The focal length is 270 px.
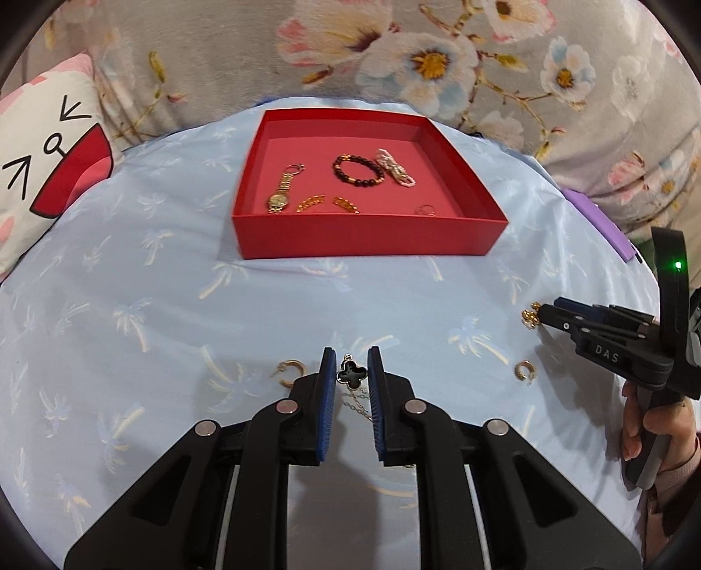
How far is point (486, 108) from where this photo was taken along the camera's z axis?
1.337 ft

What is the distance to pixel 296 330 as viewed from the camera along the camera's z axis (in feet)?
0.579

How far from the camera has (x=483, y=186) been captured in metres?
0.250

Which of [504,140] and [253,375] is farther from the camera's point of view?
[504,140]

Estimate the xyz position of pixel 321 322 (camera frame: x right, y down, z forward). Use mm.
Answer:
(-20, 26, 183)

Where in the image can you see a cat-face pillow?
(48, 162)

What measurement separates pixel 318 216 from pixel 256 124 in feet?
1.008

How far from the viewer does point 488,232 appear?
22.8 centimetres

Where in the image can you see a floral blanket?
(438, 57)

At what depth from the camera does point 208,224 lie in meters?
0.240

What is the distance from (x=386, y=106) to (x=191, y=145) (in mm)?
337

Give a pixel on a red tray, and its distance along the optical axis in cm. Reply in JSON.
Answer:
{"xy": [364, 239], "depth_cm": 21.6}

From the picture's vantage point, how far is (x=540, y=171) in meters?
0.447

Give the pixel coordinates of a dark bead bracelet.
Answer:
[358, 170]

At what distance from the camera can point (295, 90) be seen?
0.375 meters

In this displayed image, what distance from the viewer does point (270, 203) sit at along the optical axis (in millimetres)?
251

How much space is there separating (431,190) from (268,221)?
213 mm

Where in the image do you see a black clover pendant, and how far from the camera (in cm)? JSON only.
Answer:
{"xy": [352, 373], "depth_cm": 12.4}

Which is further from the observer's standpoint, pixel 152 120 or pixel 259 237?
pixel 152 120

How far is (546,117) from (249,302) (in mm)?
662

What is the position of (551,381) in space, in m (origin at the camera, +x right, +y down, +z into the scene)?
(0.164, 0.079, 0.165)

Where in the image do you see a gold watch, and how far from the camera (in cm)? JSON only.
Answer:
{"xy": [281, 193], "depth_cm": 26.3}

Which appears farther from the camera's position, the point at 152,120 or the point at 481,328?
the point at 152,120
